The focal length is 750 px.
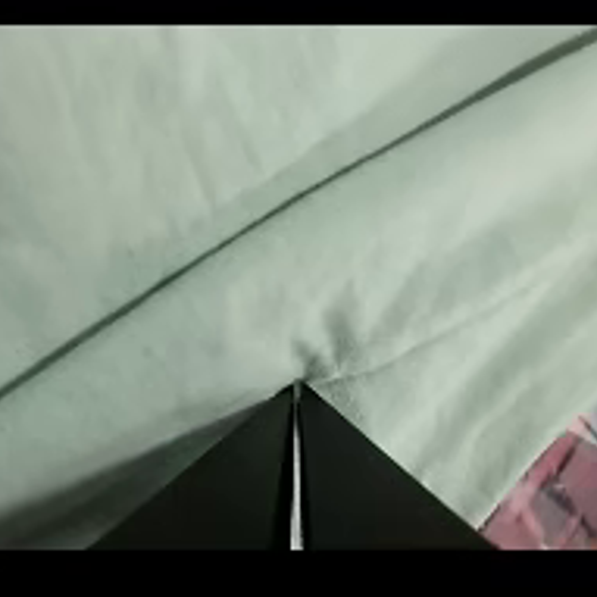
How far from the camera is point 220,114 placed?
0.434ft

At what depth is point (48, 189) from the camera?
11.6 centimetres

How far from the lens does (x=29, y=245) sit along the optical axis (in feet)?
0.383

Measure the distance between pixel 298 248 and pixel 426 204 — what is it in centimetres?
3.4

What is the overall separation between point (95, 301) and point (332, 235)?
5.1cm

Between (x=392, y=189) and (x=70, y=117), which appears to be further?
(x=392, y=189)

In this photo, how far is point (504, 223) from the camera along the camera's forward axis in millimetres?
182

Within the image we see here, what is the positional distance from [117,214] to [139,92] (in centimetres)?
2.0

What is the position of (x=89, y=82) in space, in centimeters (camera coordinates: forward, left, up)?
(11.6, 3.2, 3.4)

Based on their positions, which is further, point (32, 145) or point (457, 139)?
point (457, 139)

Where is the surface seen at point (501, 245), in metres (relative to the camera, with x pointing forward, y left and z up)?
(0.182, -0.049, 0.013)

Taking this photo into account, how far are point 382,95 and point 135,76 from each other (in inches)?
2.19

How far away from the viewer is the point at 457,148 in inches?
6.62

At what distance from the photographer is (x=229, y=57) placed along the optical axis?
13.1 centimetres

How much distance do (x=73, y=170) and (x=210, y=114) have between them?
0.088 ft

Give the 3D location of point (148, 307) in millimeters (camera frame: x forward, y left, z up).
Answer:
(135, 27, -2)

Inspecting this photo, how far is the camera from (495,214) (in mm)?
180

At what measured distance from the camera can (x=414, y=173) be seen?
16.3 cm

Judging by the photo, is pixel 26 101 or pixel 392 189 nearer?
pixel 26 101

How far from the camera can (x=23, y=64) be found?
0.109 m

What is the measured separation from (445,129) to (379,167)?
0.067ft
